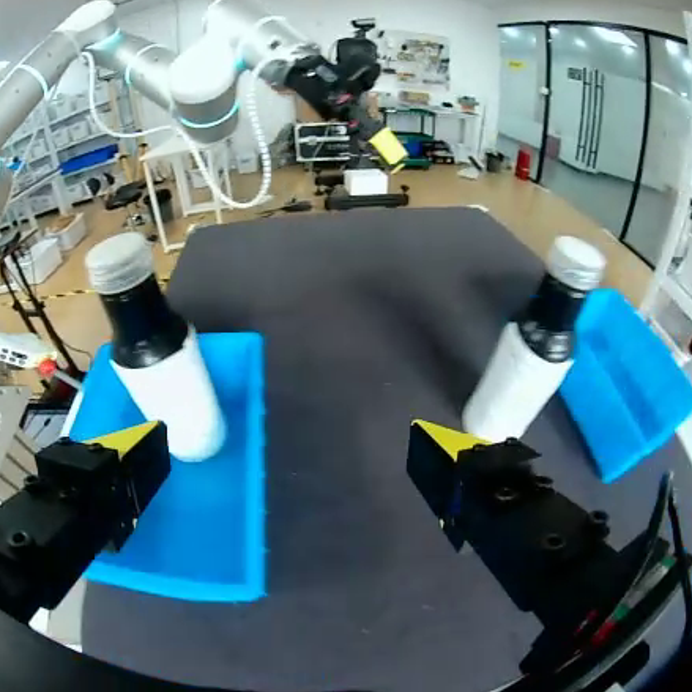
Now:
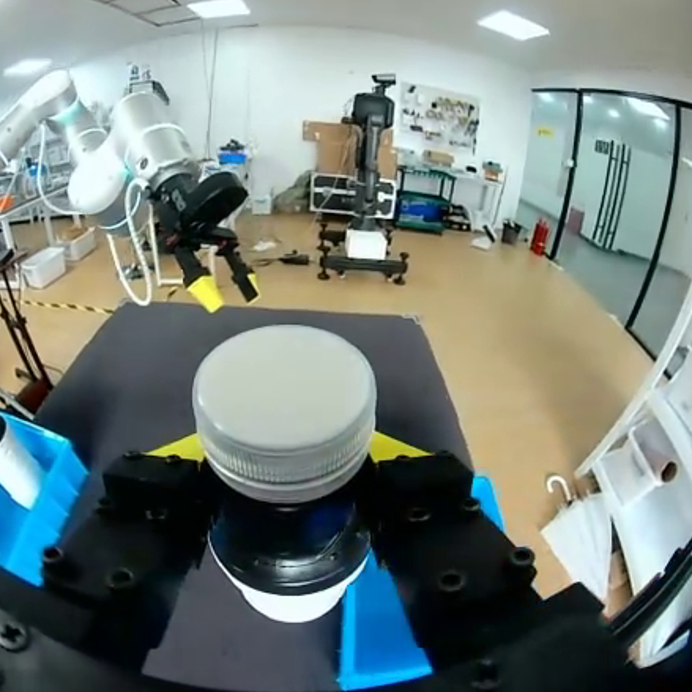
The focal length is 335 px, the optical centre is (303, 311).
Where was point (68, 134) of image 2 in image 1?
[122, 56]
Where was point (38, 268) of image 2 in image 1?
[35, 263]
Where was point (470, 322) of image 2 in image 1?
hidden
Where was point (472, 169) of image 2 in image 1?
[448, 105]
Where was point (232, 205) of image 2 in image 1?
[368, 86]
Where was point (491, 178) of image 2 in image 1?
[468, 112]
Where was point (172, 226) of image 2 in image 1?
[319, 100]
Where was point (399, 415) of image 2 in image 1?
[514, 274]
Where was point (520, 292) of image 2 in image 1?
[517, 213]
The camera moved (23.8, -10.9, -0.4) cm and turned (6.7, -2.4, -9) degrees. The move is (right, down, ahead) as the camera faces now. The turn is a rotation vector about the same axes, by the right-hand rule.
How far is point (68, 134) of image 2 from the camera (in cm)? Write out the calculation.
In image 1: (122, 56)
Lens distortion: too large to triangulate
Depth: about 49.3 cm
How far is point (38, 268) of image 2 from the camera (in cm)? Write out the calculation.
In image 1: (35, 263)
Lens distortion: too large to triangulate
Depth: about 202.6 cm
